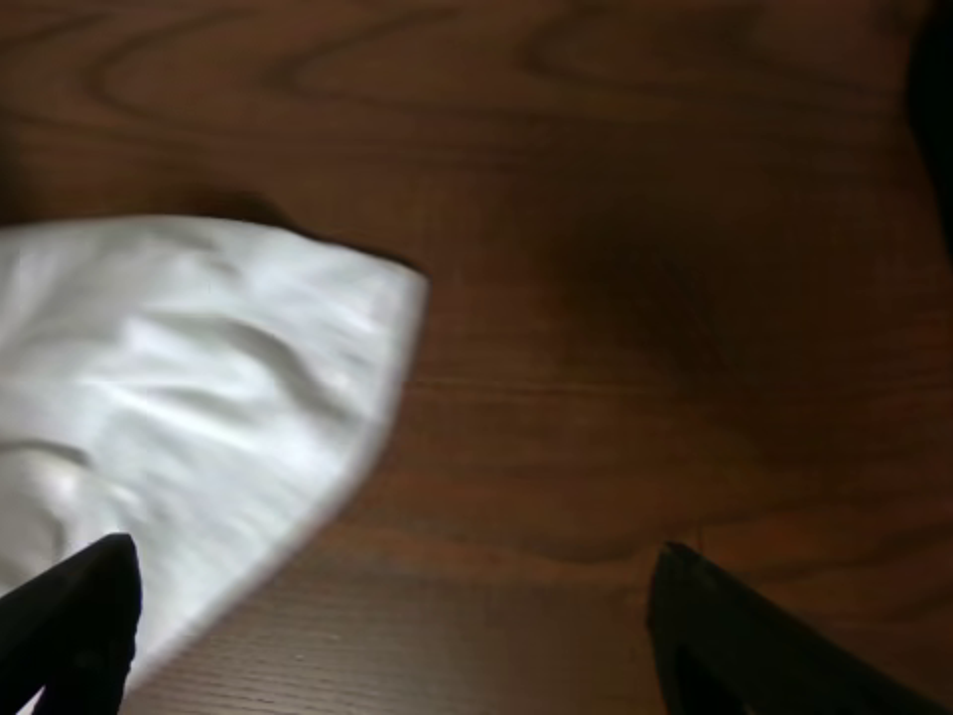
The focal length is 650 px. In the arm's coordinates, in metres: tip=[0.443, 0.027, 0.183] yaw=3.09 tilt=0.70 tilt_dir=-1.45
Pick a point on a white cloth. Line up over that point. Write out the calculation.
White cloth: pixel (58, 384)
Going straight down, the gripper lands at: (459, 546)
Gap right in the picture ≈ -0.188 m
Gap up in the picture ≈ 0.072 m
Picture right, in the arm's axes = (cos(yaw), sin(yaw)) = (cos(3.09), sin(3.09)) = (-0.999, 0.052)
Picture up, in the arm's axes = (-sin(yaw), cos(yaw)) = (-0.052, -0.999)
Move = gap right × picture right + gap up × picture up = -0.188 × (-0.999, 0.052) + 0.072 × (-0.052, -0.999) = (0.184, -0.082) m
Goal = tip + move = (0.443, 0.027) + (0.184, -0.082) = (0.627, -0.055) m
Length of the move = √(0.184² + (-0.082)²) = 0.201 m
Already lined up (within 0.02 m)? 0.201 ≥ 0.02, so no
